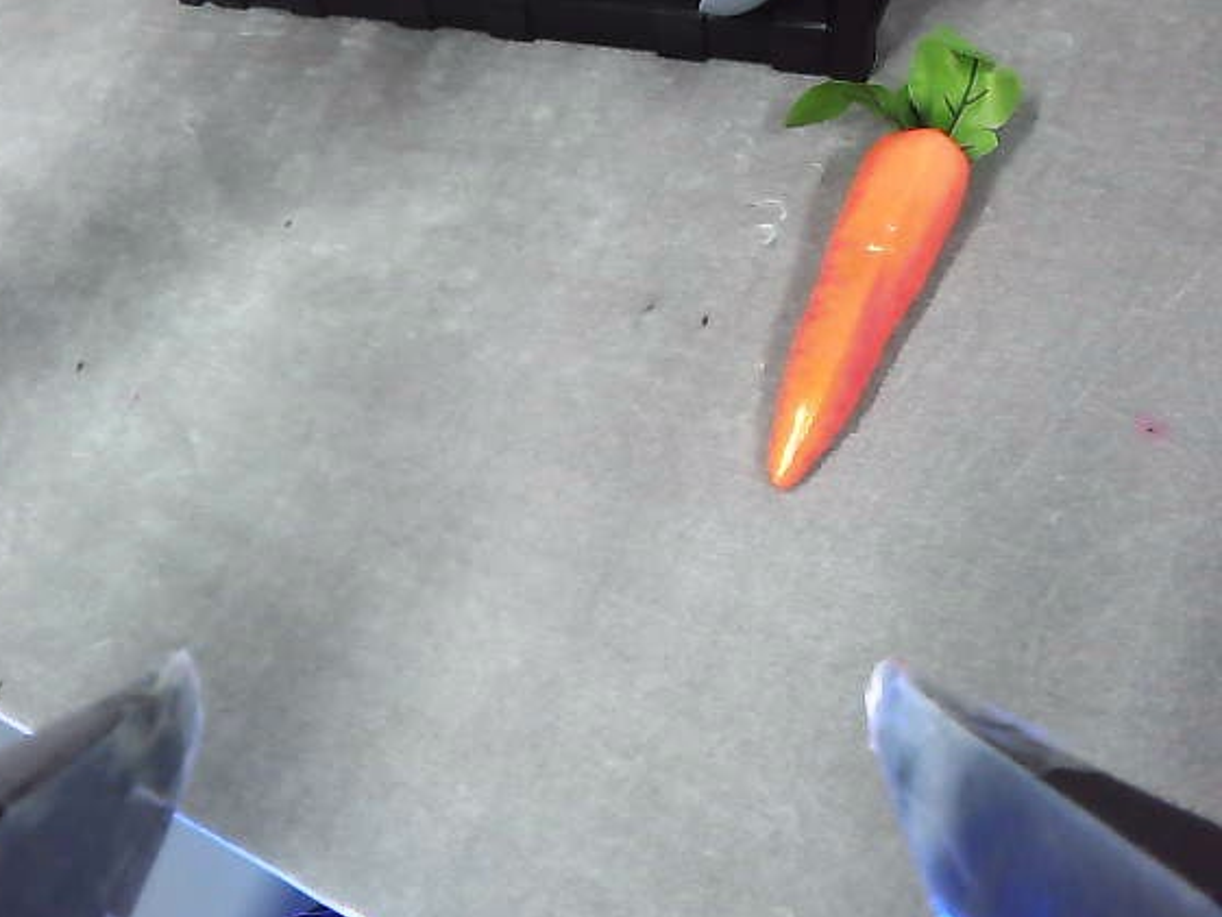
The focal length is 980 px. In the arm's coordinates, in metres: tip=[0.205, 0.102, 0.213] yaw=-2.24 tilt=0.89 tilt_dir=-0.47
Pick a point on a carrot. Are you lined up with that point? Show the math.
Carrot: at (872, 297)
Going straight down, the gripper lands at: (688, 882)
Offset right in the image ≈ 0.079 m
Offset up in the image ≈ 0.185 m
Image right, in the arm's axes = (cos(yaw), sin(yaw)) = (cos(-2.24), sin(-2.24)) = (-0.620, -0.784)
Image up, in the arm's axes = (-sin(yaw), cos(yaw)) = (0.784, -0.620)
Move = offset right × image right + offset up × image up = 0.079 × (-0.620, -0.784) + 0.185 × (0.784, -0.620) = (0.096, -0.177) m
Target = tip + move = (0.205, 0.102) + (0.096, -0.177) = (0.301, -0.075) m
Length of the move = √(0.096² + (-0.177)²) = 0.201 m
Lined up (within 0.02 m)? 0.201 ≥ 0.02, so no
